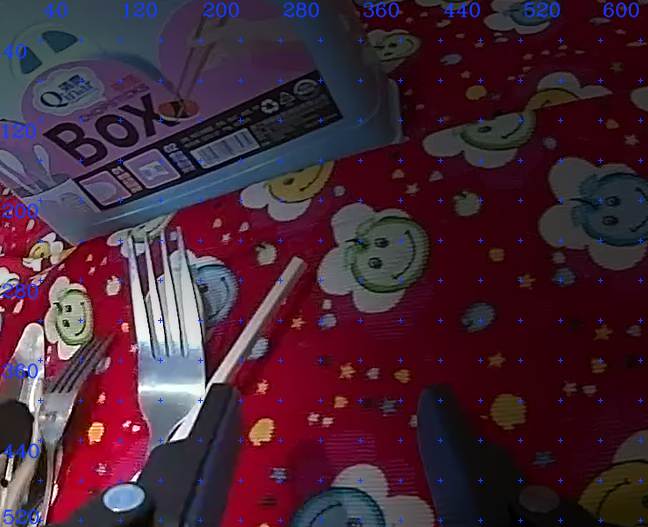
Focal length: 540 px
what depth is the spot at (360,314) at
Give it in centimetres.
Roughly 16.6 centimetres
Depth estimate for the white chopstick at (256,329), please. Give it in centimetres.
Roughly 16.7 centimetres
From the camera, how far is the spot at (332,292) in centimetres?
Roughly 17.5 centimetres
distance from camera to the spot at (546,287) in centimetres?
Roughly 14.1 centimetres
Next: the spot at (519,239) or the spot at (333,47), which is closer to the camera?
The spot at (519,239)
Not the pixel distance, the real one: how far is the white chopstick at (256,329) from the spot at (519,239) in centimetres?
Roughly 8.5 centimetres
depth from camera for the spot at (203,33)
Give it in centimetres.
Roughly 16.7 centimetres
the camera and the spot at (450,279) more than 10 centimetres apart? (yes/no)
Yes
